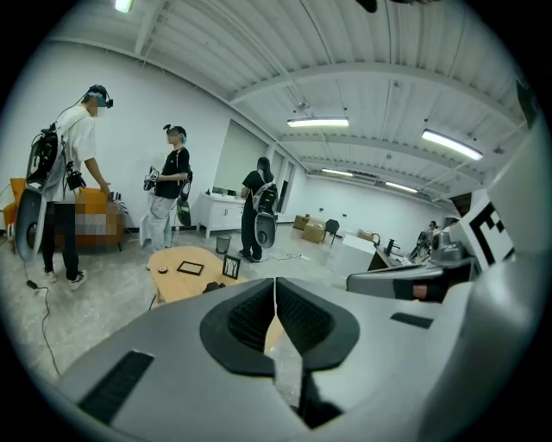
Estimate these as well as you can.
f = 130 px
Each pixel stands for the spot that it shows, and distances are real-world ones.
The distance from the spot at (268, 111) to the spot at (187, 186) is 2.4 m.
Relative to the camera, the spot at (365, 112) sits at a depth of 1.6 m.
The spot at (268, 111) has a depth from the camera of 2.4 m.
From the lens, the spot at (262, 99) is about 2.0 m away.
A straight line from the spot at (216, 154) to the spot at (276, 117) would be 1.6 m long.
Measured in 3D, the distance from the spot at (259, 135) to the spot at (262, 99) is 1.1 m.
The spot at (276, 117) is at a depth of 2.6 m.
